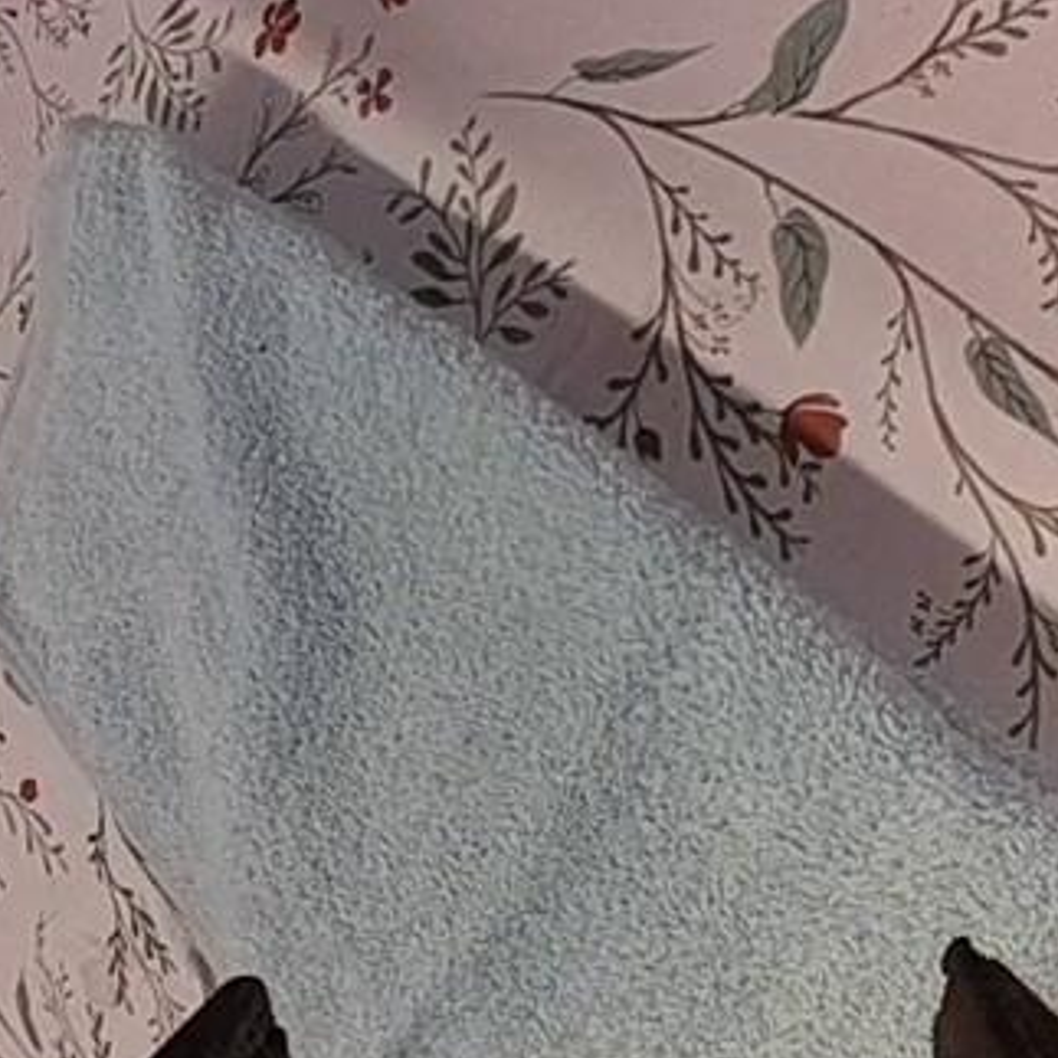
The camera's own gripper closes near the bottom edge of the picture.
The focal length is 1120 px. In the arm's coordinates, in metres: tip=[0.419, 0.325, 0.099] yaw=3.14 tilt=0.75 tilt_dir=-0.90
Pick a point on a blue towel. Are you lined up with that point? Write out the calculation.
Blue towel: pixel (597, 859)
Going straight down, the gripper lands at: (853, 860)
Offset right in the picture ≈ -0.046 m
Offset up in the picture ≈ -0.004 m
Picture right, in the arm's axes = (cos(yaw), sin(yaw)) = (cos(3.14), sin(3.14)) = (-1.000, 0.002)
Picture up, in the arm's axes = (-sin(yaw), cos(yaw)) = (-0.002, -1.000)
Move = offset right × picture right + offset up × picture up = -0.046 × (-1.000, 0.002) + (-0.004) × (-0.002, -1.000) = (0.046, 0.004) m
Goal = tip + move = (0.419, 0.325) + (0.046, 0.004) = (0.465, 0.329) m
Distance to move = √(0.046² + 0.004²) = 0.046 m
Lined up (within 0.02 m)? 0.046 ≥ 0.02, so no
